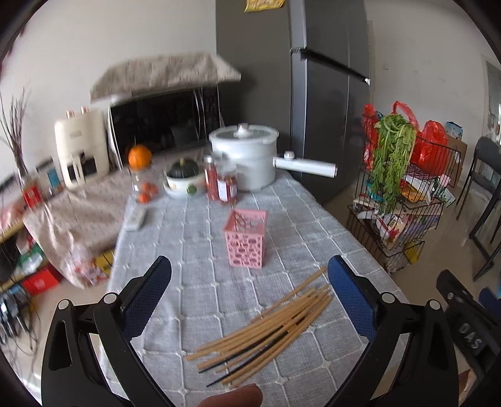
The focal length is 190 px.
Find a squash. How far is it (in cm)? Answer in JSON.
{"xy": [183, 175], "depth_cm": 60.0}
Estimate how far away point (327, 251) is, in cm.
41.1
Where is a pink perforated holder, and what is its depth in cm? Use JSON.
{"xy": [245, 238], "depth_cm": 34.7}
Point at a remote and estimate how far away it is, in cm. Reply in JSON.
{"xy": [136, 217], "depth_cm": 51.0}
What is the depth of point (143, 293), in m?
0.075
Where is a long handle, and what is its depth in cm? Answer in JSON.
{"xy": [308, 166], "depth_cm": 58.7}
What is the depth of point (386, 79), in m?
1.708
